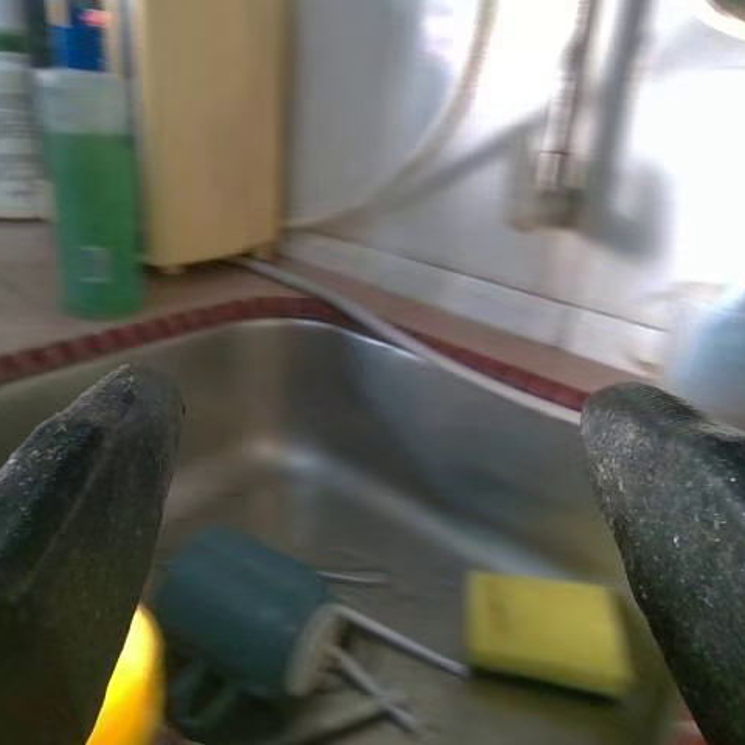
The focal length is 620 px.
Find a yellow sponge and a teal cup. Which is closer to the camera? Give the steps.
Yellow sponge: at (551, 630), depth ≈ 38.7 cm
Teal cup: at (235, 615), depth ≈ 34.9 cm
Depths: 34.9 < 38.7
Answer: teal cup
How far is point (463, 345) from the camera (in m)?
0.483
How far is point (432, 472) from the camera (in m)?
0.492
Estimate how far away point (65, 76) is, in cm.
41.4
